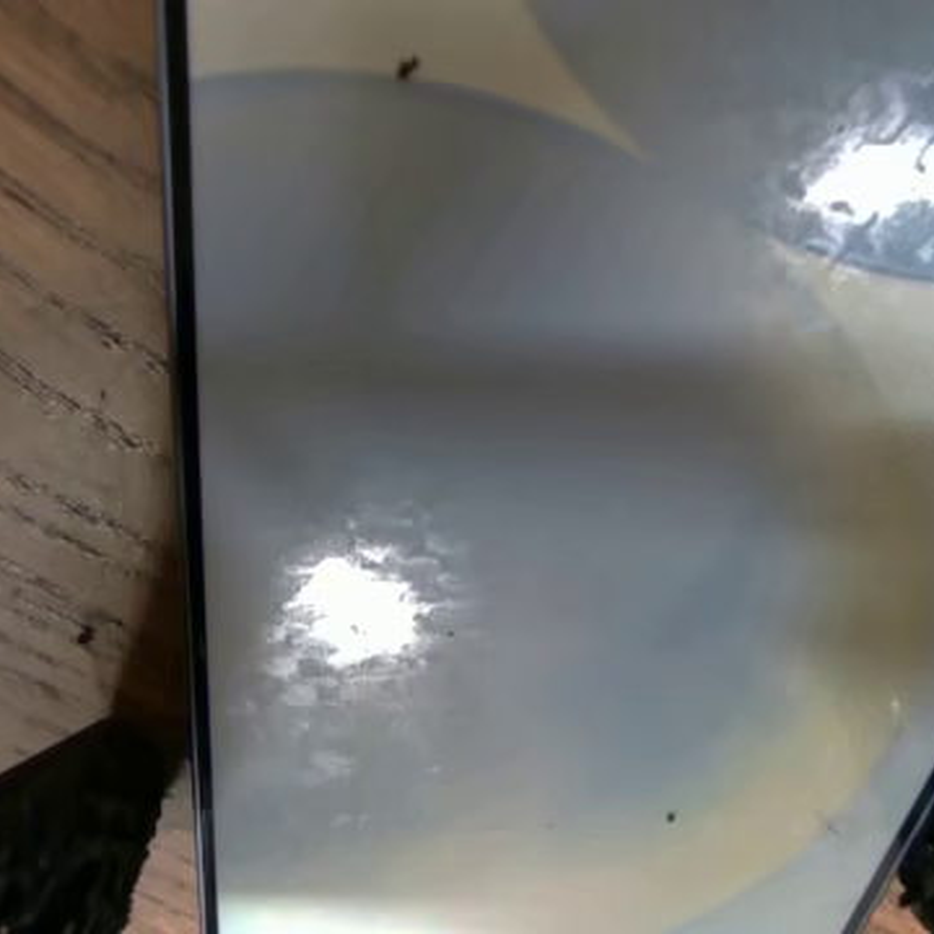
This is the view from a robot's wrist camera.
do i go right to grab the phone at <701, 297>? Yep
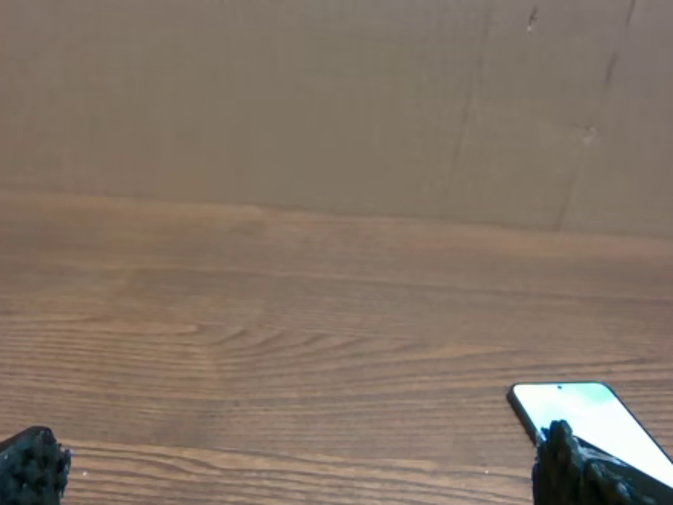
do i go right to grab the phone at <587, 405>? Yep
